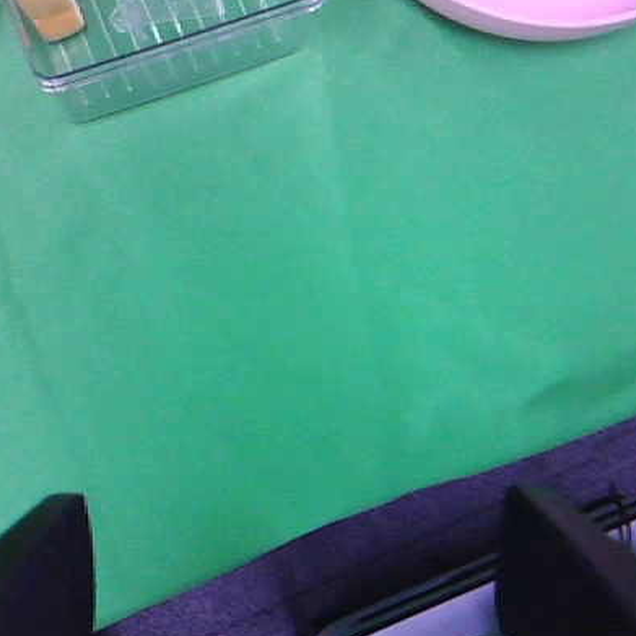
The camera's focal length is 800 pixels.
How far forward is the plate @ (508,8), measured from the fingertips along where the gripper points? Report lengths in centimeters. 32.2
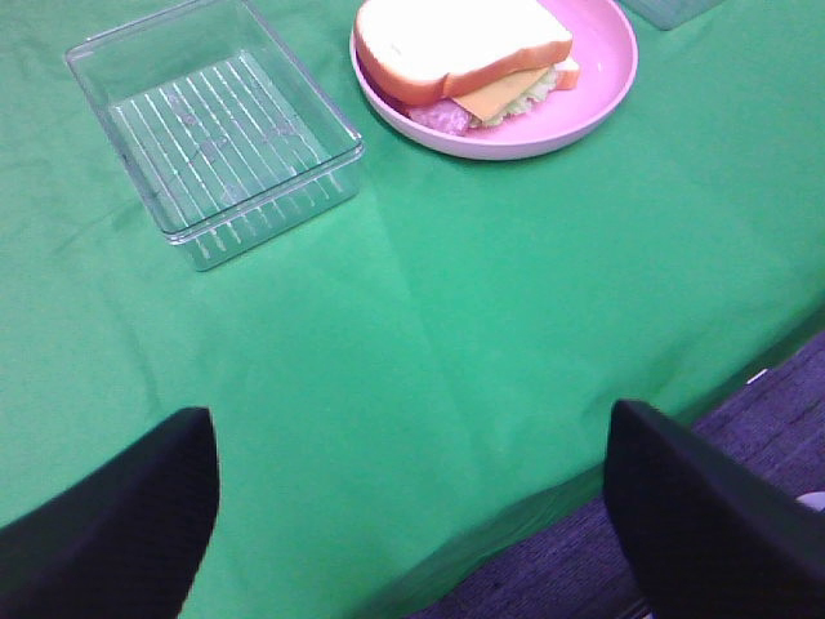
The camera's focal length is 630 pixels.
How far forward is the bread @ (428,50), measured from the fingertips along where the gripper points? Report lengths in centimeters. 35.7
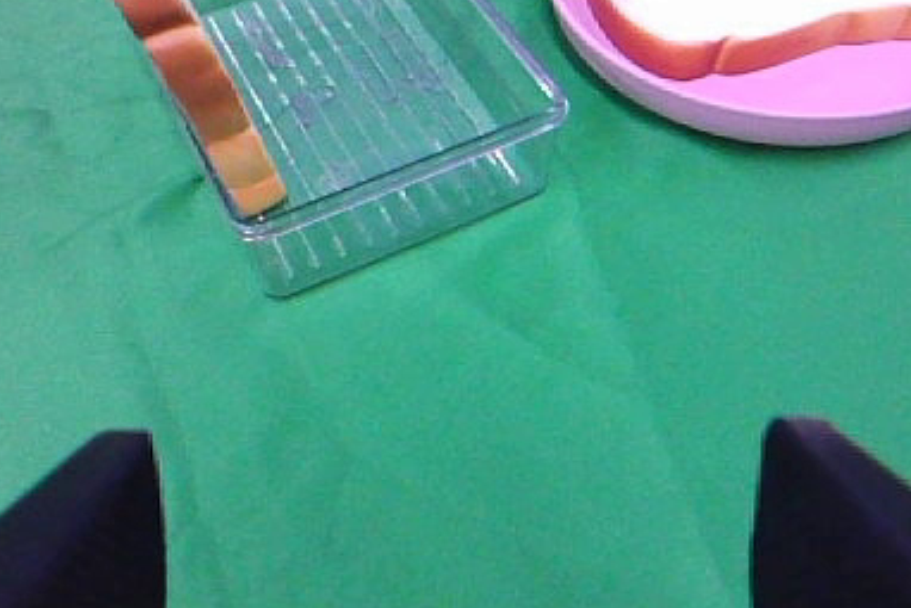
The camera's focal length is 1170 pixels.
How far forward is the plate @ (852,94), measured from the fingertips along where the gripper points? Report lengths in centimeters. 37.6
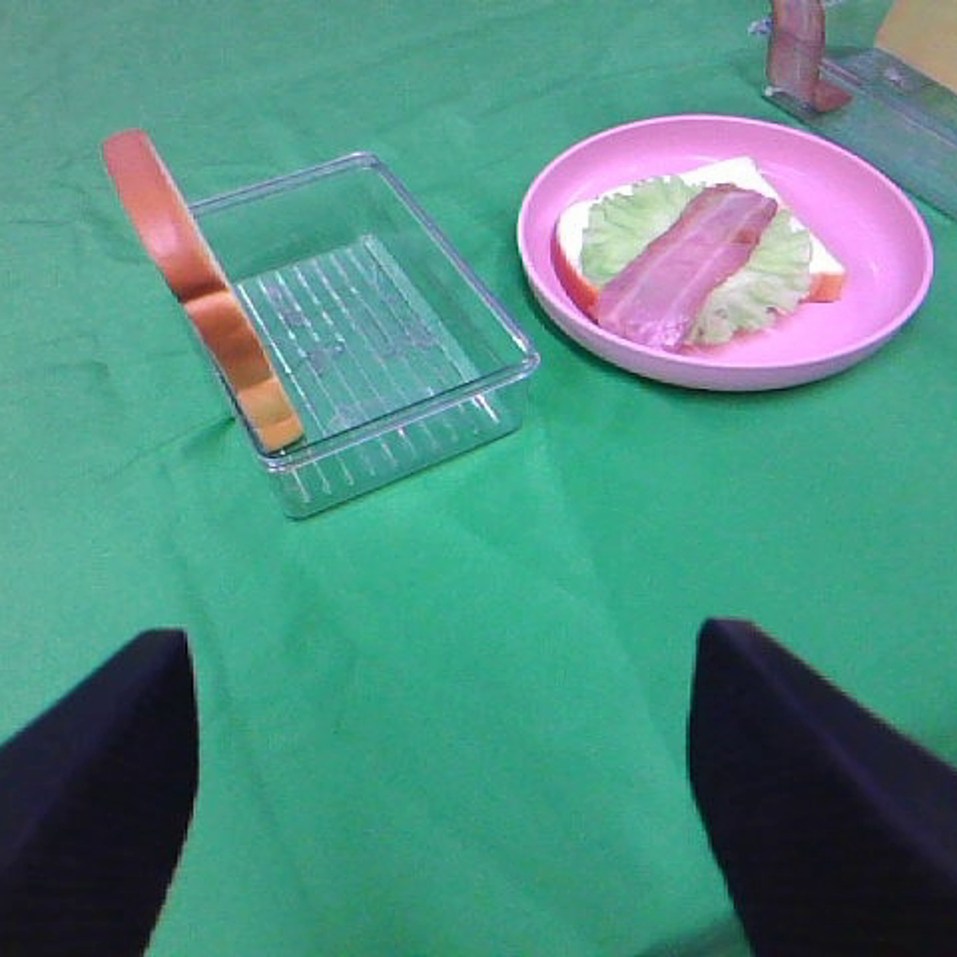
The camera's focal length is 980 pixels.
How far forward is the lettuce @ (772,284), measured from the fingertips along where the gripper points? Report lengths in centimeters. 38.4
